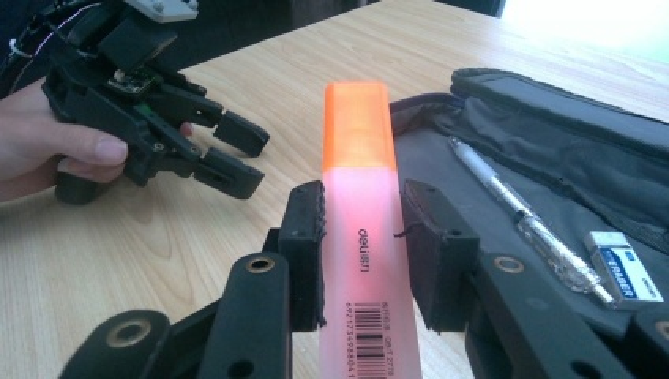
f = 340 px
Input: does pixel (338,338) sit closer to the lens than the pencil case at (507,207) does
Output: Yes.
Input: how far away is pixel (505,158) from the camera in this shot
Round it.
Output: I'd say 25 cm.
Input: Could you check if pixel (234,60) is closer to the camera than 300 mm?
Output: No.
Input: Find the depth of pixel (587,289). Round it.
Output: Maybe 18 cm.
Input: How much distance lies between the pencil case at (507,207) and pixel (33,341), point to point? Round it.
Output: I'd say 29 cm.
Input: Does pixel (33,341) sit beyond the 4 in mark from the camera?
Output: Yes.
